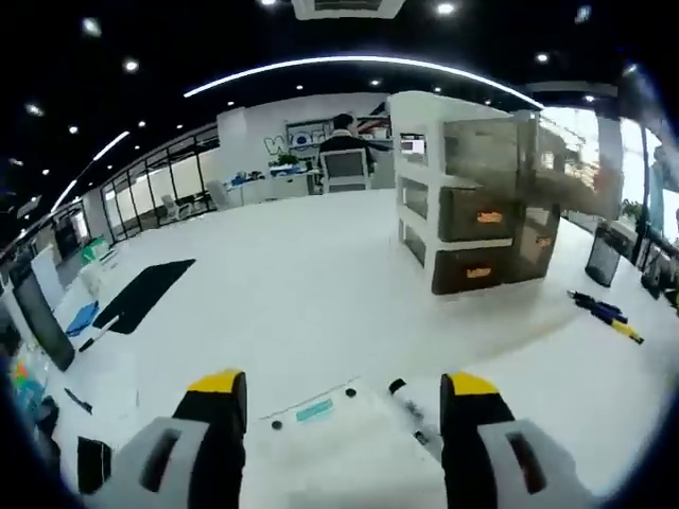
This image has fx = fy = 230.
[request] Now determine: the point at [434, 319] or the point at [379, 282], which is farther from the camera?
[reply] point at [379, 282]
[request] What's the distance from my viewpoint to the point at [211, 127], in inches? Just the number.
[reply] 152.6
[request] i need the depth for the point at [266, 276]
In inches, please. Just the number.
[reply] 13.5
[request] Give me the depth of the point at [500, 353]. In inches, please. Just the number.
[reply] 6.7
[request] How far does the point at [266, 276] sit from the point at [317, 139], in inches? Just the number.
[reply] 200.6
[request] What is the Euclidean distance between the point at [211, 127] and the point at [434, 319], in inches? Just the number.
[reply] 237.2
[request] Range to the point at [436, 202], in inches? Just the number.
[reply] 8.0
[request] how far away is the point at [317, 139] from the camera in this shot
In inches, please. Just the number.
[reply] 175.2
